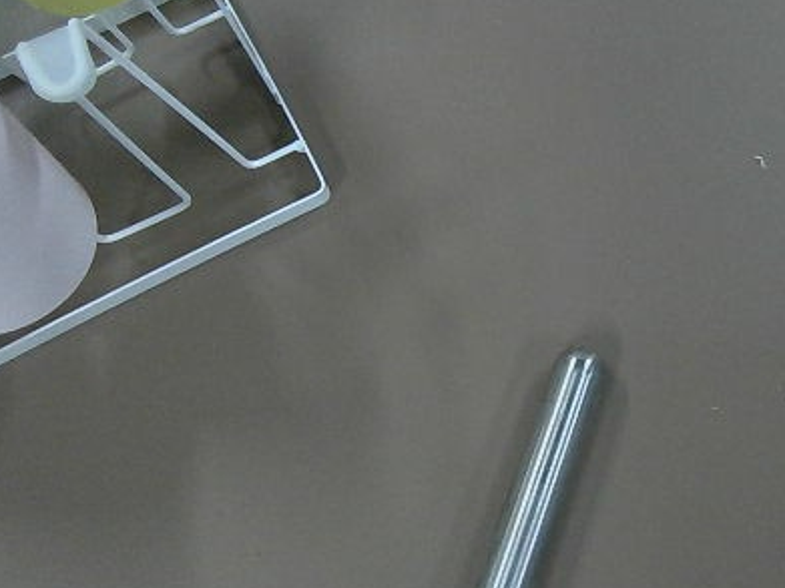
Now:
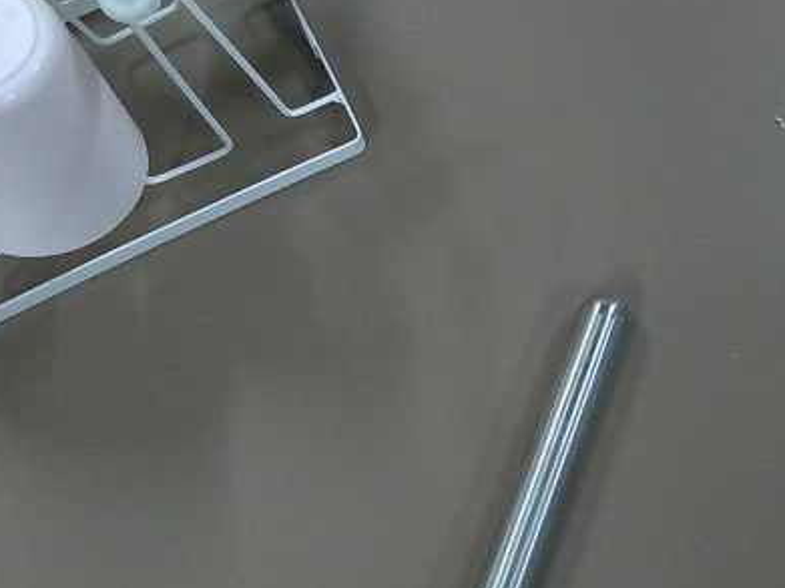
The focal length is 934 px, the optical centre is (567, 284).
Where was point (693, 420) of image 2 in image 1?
[674, 475]
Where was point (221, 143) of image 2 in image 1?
[178, 198]
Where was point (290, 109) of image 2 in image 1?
[249, 160]
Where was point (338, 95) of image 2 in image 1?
[300, 144]
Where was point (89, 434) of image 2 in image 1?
[48, 505]
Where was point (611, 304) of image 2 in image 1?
[587, 358]
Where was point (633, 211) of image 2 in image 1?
[609, 257]
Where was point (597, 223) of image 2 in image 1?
[572, 271]
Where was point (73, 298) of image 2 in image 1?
[28, 362]
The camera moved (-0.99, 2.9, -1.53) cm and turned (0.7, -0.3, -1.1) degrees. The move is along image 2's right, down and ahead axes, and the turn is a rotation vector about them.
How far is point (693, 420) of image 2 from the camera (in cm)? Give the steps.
Same point in image 1: (674, 475)
Lens distortion: small
Corrected for the turn = (674, 475) rotated by (-0.7, 0.3, 1.1) degrees = (675, 489)
Shift in y = 489 - 420 = 69 px
Pixels from centre = 489 - 284 = 205 px
Depth = (focal length * move down - pixels from centre * move ahead) / shift = (934 * 2.9 - 205 * (-1.53)) / 69 = (2708.6 - (-313.65)) / 69 = 3022.25 / 69 = 43.8 cm
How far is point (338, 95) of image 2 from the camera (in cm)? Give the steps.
Same point in image 1: (300, 144)
Lens distortion: small
Corrected for the turn = (300, 144) rotated by (-0.7, 0.3, 1.1) degrees = (308, 151)
Shift in y = 151 - 95 = 56 px
Pixels from centre = 151 - 284 = -133 px
Depth = (focal length * move down - pixels from centre * move ahead) / shift = (934 * 2.9 - (-133) * (-1.53)) / 56 = (2708.6 - 203.49) / 56 = 2505.11 / 56 = 44.7 cm
